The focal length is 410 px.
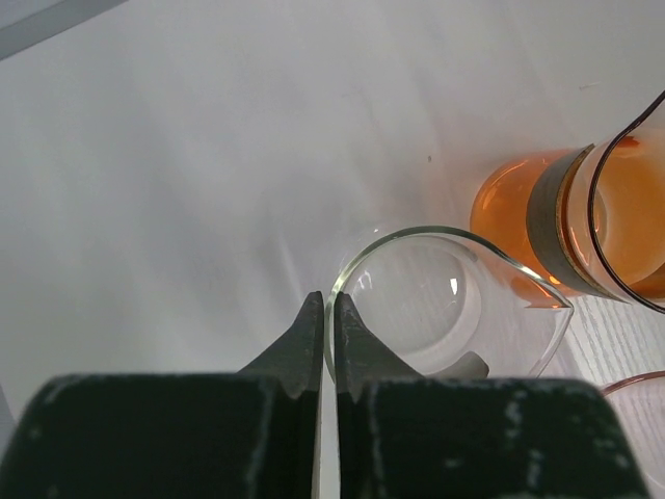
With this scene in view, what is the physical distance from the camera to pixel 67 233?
27.8cm

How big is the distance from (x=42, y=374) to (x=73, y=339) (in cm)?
3.5

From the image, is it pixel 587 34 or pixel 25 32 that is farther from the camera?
pixel 25 32

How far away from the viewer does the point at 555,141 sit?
0.251 meters

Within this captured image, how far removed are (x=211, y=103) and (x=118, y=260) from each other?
0.123 m

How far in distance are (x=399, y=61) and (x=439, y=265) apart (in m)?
0.132

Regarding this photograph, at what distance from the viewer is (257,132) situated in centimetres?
26.5

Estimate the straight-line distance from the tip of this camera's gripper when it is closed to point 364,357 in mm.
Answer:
63

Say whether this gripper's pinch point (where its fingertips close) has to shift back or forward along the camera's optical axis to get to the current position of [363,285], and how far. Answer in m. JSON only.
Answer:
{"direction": "forward", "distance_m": 0.109}

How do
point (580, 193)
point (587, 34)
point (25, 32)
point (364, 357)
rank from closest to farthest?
point (364, 357)
point (580, 193)
point (587, 34)
point (25, 32)

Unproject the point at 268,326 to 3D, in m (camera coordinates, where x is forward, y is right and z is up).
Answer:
(0.269, -0.045, -0.049)

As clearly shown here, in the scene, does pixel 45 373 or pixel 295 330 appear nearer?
pixel 295 330

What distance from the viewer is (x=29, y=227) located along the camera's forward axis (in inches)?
11.01

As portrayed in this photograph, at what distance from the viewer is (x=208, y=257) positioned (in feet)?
0.887

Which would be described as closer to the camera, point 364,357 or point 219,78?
point 364,357

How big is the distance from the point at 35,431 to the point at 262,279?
9.36 inches

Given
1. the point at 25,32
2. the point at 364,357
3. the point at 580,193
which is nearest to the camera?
the point at 364,357

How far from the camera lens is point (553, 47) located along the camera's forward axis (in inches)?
9.82

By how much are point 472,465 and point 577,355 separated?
0.269 metres

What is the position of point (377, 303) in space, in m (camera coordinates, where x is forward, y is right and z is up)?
(0.257, 0.026, -0.032)

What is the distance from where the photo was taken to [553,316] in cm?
25.3

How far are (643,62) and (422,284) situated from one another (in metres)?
0.190

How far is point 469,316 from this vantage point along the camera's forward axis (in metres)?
0.255

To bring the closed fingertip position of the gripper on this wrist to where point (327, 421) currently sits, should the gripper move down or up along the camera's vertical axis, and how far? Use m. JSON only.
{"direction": "down", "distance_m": 0.024}

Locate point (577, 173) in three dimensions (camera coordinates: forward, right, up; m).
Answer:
(0.148, 0.089, 0.029)

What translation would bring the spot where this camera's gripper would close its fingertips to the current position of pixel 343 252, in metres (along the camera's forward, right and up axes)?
(0.114, 0.007, 0.018)

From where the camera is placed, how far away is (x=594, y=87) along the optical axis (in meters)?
0.248
